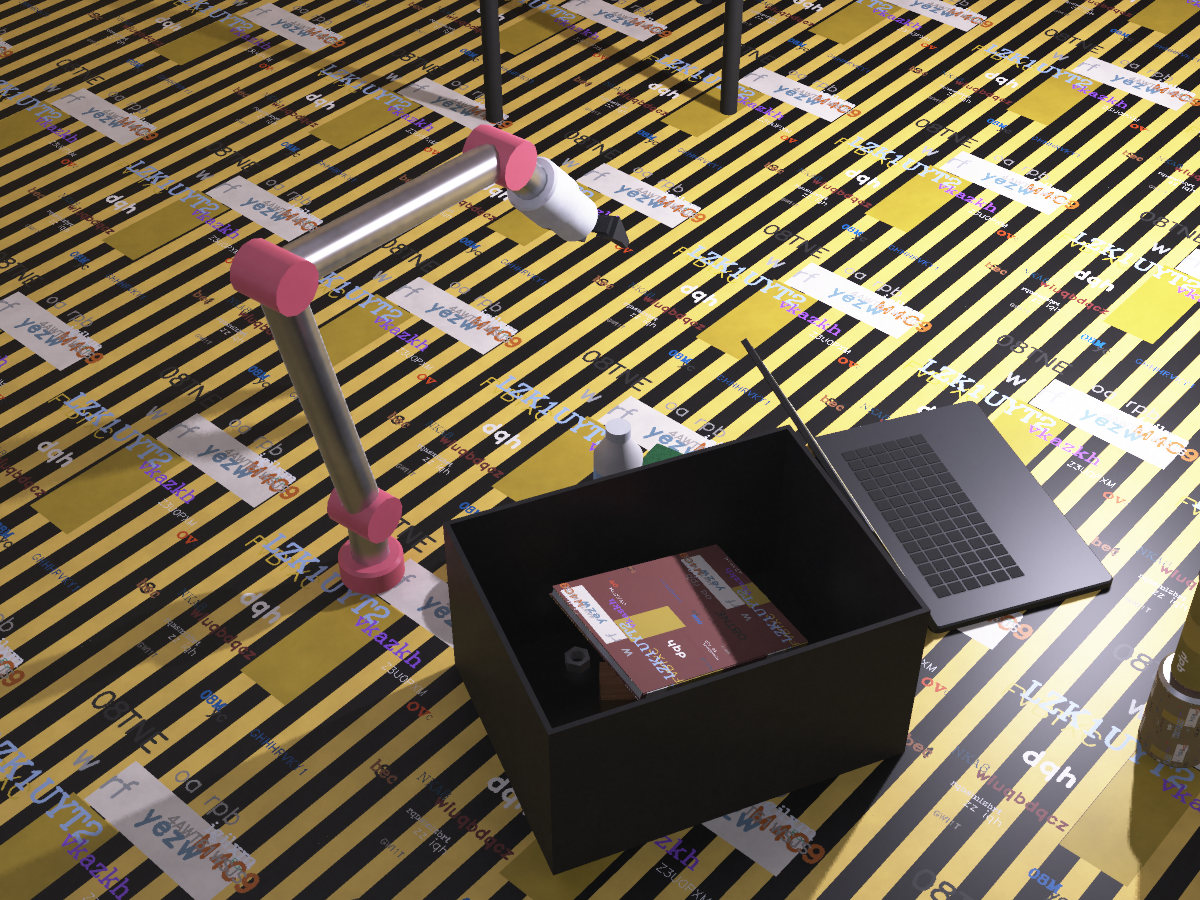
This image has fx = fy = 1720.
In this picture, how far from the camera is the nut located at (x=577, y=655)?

roughly 1.92 m

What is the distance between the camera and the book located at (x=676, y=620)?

roughly 1.79 m

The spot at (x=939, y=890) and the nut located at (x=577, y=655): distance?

roughly 0.47 m

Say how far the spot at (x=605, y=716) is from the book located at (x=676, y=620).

roughly 0.23 m

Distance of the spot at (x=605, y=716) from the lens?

roughly 1.58 m

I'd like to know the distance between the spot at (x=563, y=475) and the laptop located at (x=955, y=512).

roughly 0.48 m

